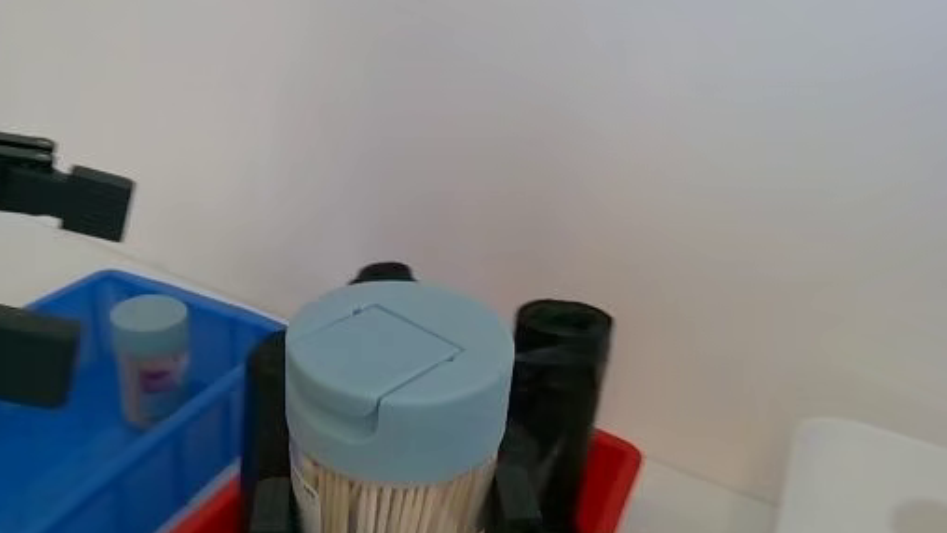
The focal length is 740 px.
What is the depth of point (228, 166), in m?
0.634
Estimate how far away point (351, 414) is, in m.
0.132
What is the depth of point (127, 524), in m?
0.397
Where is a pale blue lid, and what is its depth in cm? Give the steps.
Location: (398, 364)
Endpoints: (288, 382), (509, 382)
Span in the image = 509 - 288 = 221 px
Real span: about 4.3 cm
Distance from the camera = focal length * real span / span in the image = 740 * 4.3 / 221 = 14.4 cm
